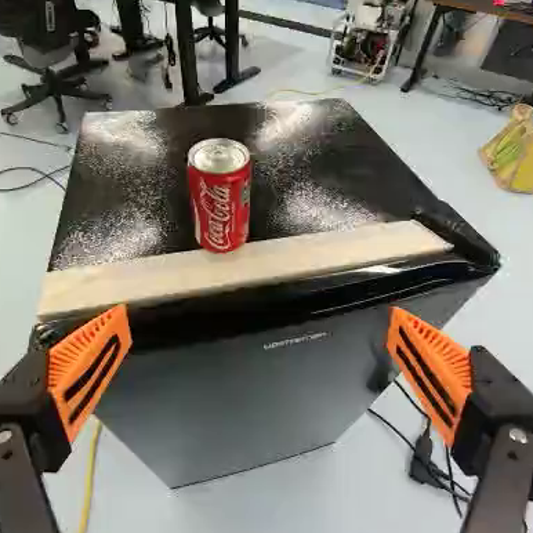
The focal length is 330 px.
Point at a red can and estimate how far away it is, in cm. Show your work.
Location: (221, 207)
Edges: (218, 138), (218, 252)
Span in pixels = 252 - 138 = 114 px
Physical span ~ 11.2 cm
Depth = focal length * physical span / span in pixels = 330 * 11.2 / 114 = 32.4 cm
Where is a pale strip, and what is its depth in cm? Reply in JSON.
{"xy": [258, 263], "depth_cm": 34.3}
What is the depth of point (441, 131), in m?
2.292
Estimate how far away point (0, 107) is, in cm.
211.0
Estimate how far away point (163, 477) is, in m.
0.698
